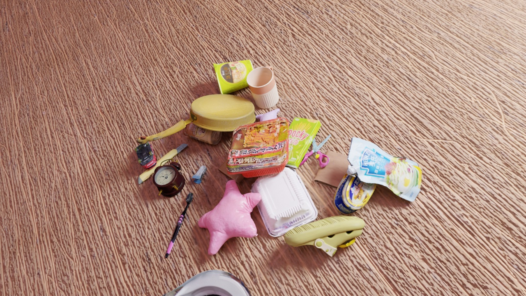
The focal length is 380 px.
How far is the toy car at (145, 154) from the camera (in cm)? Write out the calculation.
Opposite edges: (140, 144), (151, 167)
Physical span ~ 8.0 cm
Apparent span = sqrt((151 - 140)**2 + (167 - 144)**2) = 25 px
Distance from the camera = focal length * physical span / apparent span = 380 * 8.0 / 25 = 121.6 cm
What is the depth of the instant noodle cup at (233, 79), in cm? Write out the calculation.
Opposite edges: (214, 68), (253, 68)
Physical span ~ 12.7 cm
Apparent span = 253 - 214 = 39 px
Distance from the camera = focal length * physical span / apparent span = 380 * 12.7 / 39 = 123.7 cm
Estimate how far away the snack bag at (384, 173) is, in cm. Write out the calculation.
Opposite edges: (348, 154), (421, 184)
Physical span ~ 19.1 cm
Apparent span = sqrt((421 - 348)**2 + (184 - 154)**2) = 79 px
Distance from the camera = focal length * physical span / apparent span = 380 * 19.1 / 79 = 91.9 cm
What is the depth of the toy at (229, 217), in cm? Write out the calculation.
Opposite edges: (258, 193), (208, 254)
Physical span ~ 20.0 cm
Apparent span = sqrt((258 - 208)**2 + (254 - 193)**2) = 79 px
Distance from the camera = focal length * physical span / apparent span = 380 * 20.0 / 79 = 96.2 cm
